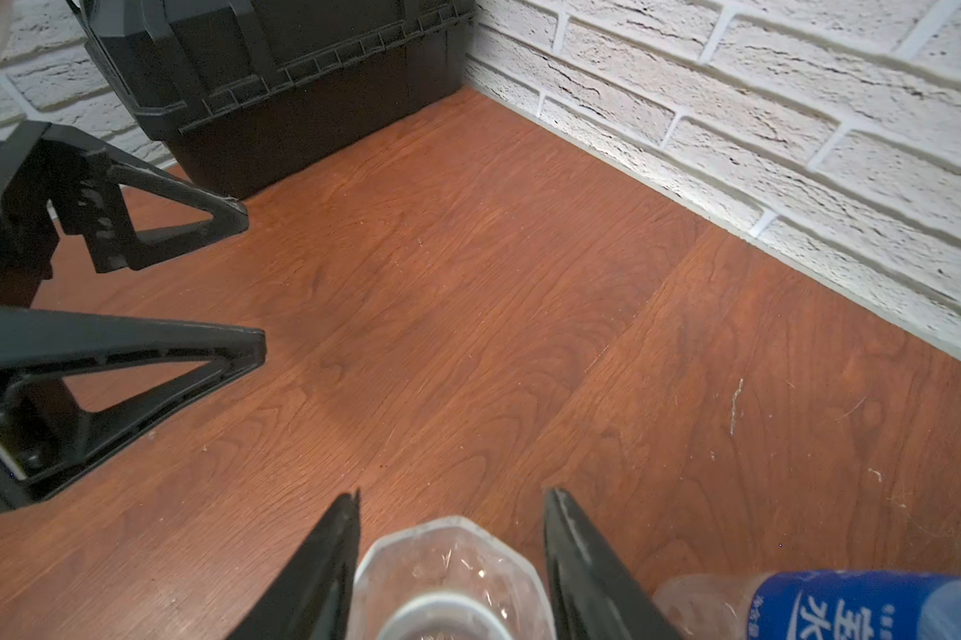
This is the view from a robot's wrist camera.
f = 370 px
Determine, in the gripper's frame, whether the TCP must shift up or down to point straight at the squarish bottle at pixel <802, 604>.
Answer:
down
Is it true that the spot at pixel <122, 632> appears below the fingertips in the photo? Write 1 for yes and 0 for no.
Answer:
1
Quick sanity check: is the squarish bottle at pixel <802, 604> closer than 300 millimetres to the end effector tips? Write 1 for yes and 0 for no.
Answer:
1
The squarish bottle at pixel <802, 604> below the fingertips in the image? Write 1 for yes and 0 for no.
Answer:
1
